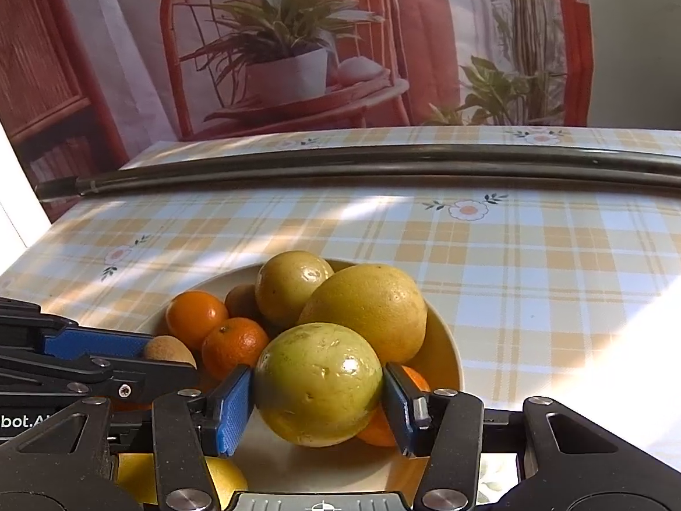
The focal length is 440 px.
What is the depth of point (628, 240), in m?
0.252
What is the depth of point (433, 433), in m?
0.092
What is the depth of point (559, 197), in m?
0.309
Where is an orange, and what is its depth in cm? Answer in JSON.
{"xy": [239, 341], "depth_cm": 22.0}
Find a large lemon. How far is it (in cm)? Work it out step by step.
Location: (378, 301)
Endpoints: (322, 283), (424, 332)
Span in pixels = sqrt((424 - 322)**2 + (332 - 283)**2) = 113 px
Real span ~ 5.4 cm
Depth = focal length * real span / span in pixels = 440 * 5.4 / 113 = 21.0 cm
